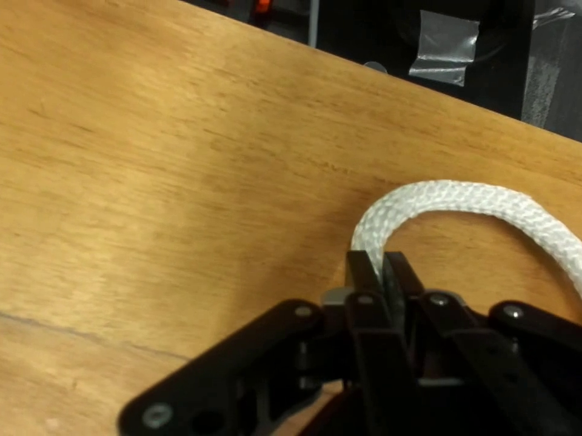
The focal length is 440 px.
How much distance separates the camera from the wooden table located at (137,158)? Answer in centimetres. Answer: approximately 18.4 cm
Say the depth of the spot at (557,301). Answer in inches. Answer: approximately 8.1 in
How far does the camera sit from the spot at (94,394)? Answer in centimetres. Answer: approximately 17.6 cm
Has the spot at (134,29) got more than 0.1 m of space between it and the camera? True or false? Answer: true
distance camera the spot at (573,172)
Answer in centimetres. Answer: approximately 21.0 cm
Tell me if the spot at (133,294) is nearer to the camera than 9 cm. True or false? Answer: false
